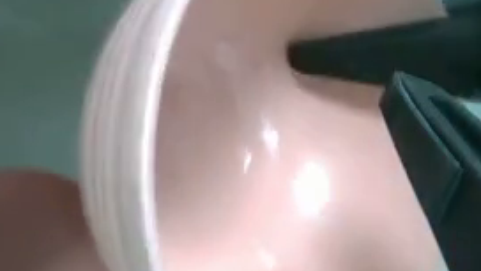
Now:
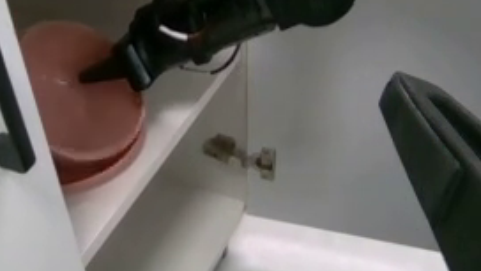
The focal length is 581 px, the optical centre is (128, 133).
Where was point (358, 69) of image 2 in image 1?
out of view
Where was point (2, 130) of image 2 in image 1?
out of view
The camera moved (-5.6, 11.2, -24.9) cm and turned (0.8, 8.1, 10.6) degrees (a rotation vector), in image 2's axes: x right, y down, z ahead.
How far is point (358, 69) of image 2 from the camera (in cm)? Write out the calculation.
In image 1: out of view, so can't triangulate
Depth ≈ 69.3 cm
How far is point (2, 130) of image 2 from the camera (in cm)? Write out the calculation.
In image 1: out of view, so can't triangulate
Depth ≈ 32.2 cm
